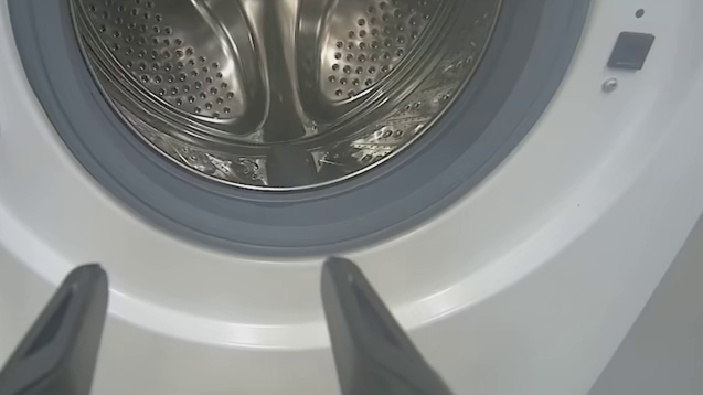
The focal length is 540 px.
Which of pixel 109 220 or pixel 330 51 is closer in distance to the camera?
pixel 109 220

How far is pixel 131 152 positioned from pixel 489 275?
0.884ft

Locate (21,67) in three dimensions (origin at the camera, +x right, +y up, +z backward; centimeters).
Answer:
(-18.3, 7.3, -27.3)

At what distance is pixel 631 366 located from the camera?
794 millimetres

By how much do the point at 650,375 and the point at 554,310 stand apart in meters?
0.433

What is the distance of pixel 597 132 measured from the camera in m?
0.381

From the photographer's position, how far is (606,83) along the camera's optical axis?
362mm

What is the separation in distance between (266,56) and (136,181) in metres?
0.322

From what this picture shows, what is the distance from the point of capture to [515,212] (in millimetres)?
408

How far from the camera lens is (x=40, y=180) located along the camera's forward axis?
1.035ft

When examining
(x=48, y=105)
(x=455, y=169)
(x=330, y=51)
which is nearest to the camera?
(x=48, y=105)

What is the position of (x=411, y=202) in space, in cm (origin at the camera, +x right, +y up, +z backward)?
(3.8, -0.3, -38.9)

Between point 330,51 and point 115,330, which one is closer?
point 115,330

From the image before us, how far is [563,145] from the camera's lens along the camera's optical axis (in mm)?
383

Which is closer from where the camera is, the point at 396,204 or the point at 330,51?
the point at 396,204

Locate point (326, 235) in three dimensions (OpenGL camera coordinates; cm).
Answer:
(-1.9, -2.7, -39.2)

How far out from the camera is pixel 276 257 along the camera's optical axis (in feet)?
1.302

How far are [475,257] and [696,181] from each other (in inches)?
5.66

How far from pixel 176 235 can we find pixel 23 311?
0.122 meters

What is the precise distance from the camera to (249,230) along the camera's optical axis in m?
0.381

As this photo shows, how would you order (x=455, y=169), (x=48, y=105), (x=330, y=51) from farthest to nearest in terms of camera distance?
(x=330, y=51), (x=455, y=169), (x=48, y=105)

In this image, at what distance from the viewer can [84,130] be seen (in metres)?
0.307

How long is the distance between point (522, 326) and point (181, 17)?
441 mm
